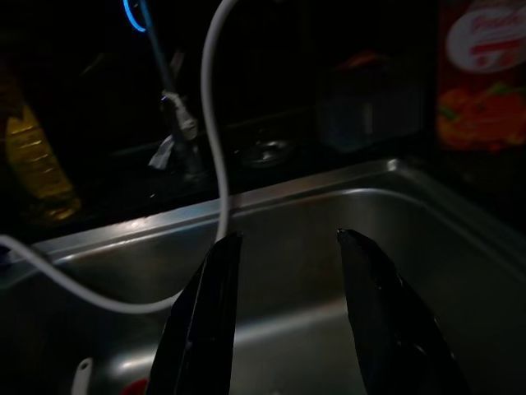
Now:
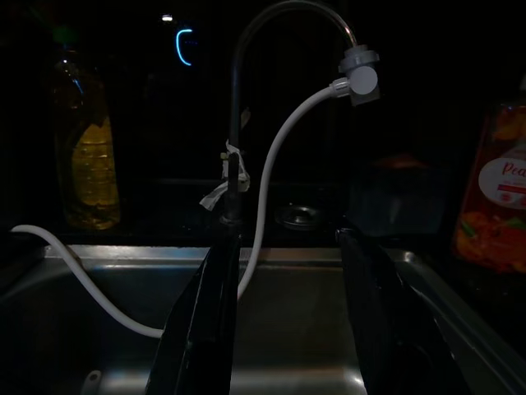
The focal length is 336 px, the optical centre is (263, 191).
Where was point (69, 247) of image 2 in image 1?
[33, 246]
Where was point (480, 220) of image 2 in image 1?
[459, 99]
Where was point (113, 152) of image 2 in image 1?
[46, 136]
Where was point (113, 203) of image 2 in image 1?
[68, 190]
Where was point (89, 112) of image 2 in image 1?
[0, 97]
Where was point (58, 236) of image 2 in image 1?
[19, 238]
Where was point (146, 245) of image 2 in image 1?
[112, 223]
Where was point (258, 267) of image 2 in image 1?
[231, 217]
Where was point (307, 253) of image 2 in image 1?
[282, 189]
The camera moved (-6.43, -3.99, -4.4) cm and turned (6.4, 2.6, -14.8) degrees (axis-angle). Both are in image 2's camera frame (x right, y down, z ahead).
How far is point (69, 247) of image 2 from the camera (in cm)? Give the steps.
Match in image 1: (33, 246)
Lens distortion: small
Without the rotation = (33, 246) rotated by (-6.4, -2.6, 14.8) degrees = (-6, 221)
Disparity in x = -6 - 69 = -75 px
Pixels from centre = -6 - 263 = -269 px
Depth = (focal length × move right - pixels from centre × move ahead) / disparity = (336 × (-6.43) - (-269) × (-4.4)) / (-75) = (-2160.48 - 1183.6) / (-75) = -3344.08 / (-75) = 44.6 cm
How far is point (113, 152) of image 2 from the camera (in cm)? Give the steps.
Match in image 1: (46, 136)
Lens distortion: small
Without the rotation = (46, 136) rotated by (-6.4, -2.6, 14.8) degrees = (46, 117)
Disparity in x = 46 - 113 = -67 px
Pixels from centre = 46 - 263 = -217 px
Depth = (focal length × move right - pixels from centre × move ahead) / disparity = (336 × (-6.43) - (-217) × (-4.4)) / (-67) = (-2160.48 - 954.8) / (-67) = -3115.28 / (-67) = 46.5 cm
